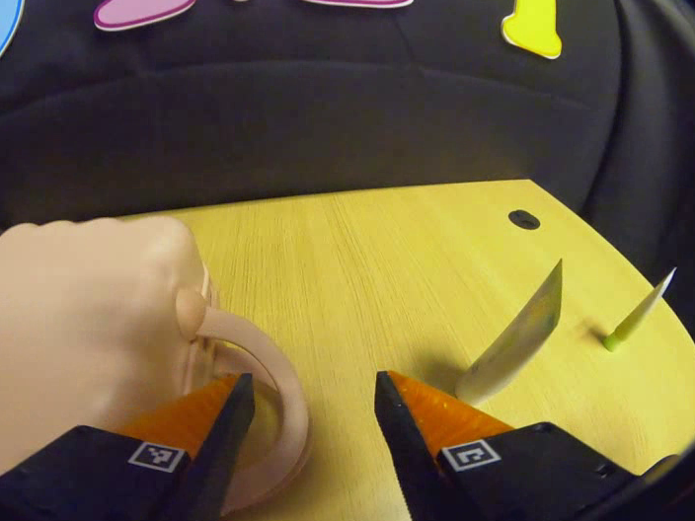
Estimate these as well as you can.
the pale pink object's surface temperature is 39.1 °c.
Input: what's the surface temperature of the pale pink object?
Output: it's 39.1 °c.
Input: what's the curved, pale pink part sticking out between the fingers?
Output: a handle
Input: what is distance of point (x=288, y=172) to the camera
A rough figure will do. Write numbers in words.
Output: forty-one centimetres
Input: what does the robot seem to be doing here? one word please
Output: grasping
Input: Camera-wise, point (x=295, y=280) or point (x=247, y=181), which is closer?
Output: point (x=295, y=280)
Input: the depth at point (x=226, y=460)? A rough figure will do. Write numbers in words.
Output: eight centimetres
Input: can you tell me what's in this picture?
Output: a gripper with orange and black fingers is near the handle of a pale pink object on a light wooden table, with two pointed pieces standing to the right and a dark cloth behind.
Input: What is the distance between the camera and the desk @ (x=373, y=268)? A rough figure will do. Write numbers in words.
Output: thirty-four centimetres
